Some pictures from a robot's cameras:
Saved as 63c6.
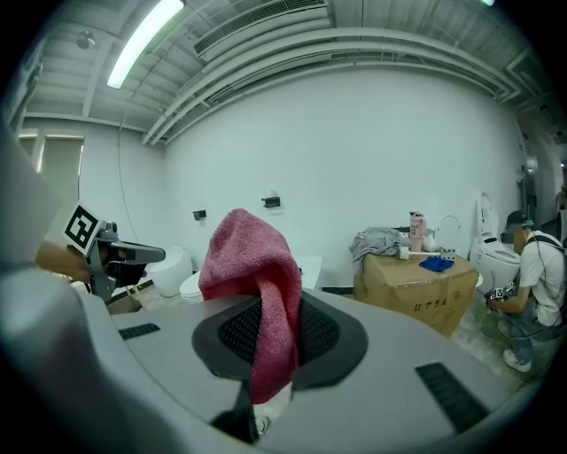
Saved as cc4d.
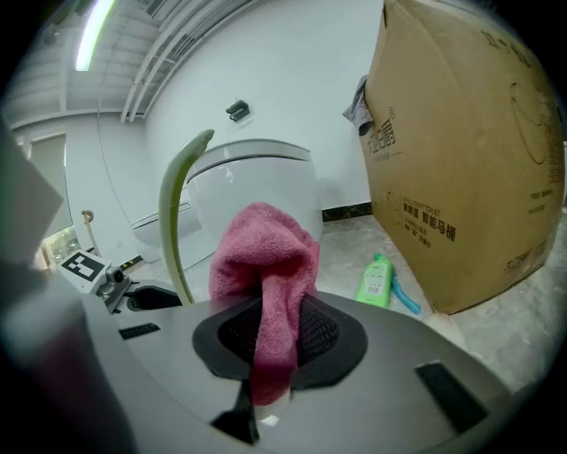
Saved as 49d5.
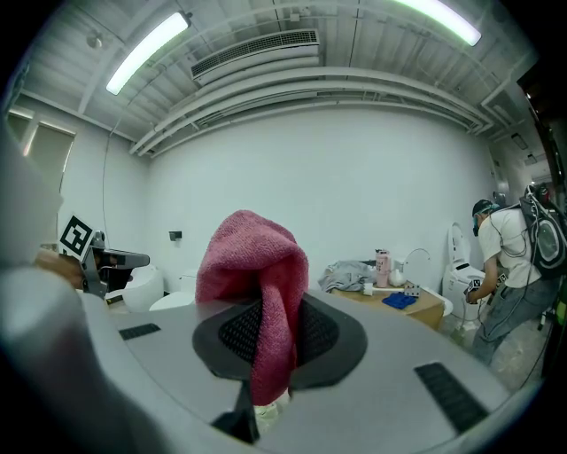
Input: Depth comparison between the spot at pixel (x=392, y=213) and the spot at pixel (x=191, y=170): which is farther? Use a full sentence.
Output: In terms of distance to the camera, between the spot at pixel (x=392, y=213) and the spot at pixel (x=191, y=170) the larger belongs to the spot at pixel (x=191, y=170).
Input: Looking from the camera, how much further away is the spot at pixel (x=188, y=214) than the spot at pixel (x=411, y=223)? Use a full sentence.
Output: Relative to the spot at pixel (x=411, y=223), the spot at pixel (x=188, y=214) is further back by 0.42 m.
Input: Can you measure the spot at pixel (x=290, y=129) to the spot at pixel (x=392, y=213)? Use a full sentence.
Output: A straight line from the spot at pixel (x=290, y=129) to the spot at pixel (x=392, y=213) would be 1.41 m long.
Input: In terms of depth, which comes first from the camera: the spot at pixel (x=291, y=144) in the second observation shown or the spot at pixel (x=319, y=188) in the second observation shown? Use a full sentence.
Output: Between the spot at pixel (x=291, y=144) in the second observation shown and the spot at pixel (x=319, y=188) in the second observation shown, the one closer to the camera is the spot at pixel (x=291, y=144) in the second observation shown.
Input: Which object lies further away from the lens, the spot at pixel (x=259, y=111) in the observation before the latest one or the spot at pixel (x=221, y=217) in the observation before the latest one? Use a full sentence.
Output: Seen from the camera, of the spot at pixel (x=259, y=111) in the observation before the latest one and the spot at pixel (x=221, y=217) in the observation before the latest one the further one is the spot at pixel (x=259, y=111) in the observation before the latest one.
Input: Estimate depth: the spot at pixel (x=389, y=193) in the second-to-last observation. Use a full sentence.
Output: In camera coordinates, the spot at pixel (x=389, y=193) in the second-to-last observation has a depth of 0.45 m.
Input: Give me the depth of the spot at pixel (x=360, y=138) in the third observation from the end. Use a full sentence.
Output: Along the camera's viewing axis, the spot at pixel (x=360, y=138) in the third observation from the end is 1.02 m out.
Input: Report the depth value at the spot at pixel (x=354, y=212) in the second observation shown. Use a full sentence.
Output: The distance from the camera to the spot at pixel (x=354, y=212) in the second observation shown is 0.89 m.
